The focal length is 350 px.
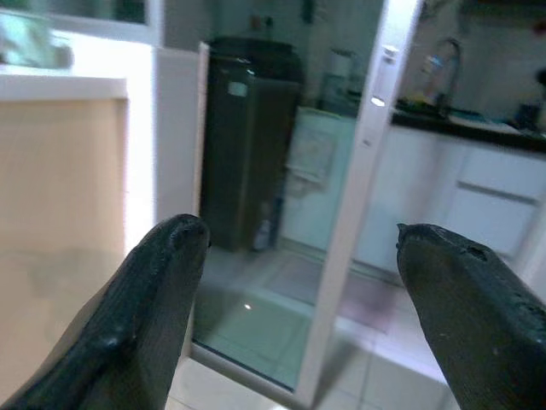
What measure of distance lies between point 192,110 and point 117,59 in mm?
185

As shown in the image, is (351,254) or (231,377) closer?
(351,254)

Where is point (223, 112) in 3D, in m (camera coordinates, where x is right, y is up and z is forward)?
(-0.120, 0.210, 0.840)

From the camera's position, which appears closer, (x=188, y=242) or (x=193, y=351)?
(x=188, y=242)

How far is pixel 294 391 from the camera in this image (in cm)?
98.1

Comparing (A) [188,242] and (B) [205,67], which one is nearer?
(A) [188,242]

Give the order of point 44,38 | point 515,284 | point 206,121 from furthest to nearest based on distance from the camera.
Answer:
1. point 206,121
2. point 44,38
3. point 515,284

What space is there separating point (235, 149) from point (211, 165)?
0.082m

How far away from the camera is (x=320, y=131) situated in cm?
77.7

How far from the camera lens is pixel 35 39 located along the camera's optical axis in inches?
24.93

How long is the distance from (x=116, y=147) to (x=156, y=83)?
15.8cm

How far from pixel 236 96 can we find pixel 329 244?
1.349 ft

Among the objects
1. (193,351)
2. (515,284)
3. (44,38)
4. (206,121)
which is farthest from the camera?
(193,351)

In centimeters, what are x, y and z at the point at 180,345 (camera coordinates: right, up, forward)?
(-2.3, -3.6, 8.5)

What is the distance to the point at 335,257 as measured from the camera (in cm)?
81.1

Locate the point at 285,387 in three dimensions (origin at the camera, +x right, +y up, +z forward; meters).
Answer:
(0.034, -0.545, 1.010)

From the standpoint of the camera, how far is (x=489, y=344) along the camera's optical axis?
6.6 centimetres

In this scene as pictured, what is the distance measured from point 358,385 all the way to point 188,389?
1.760 ft

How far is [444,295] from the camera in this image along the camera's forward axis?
8.0 centimetres

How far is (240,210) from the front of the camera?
909 mm

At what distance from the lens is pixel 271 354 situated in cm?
101.5

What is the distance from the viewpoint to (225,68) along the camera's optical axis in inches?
31.91

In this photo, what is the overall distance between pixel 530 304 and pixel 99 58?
0.778 meters
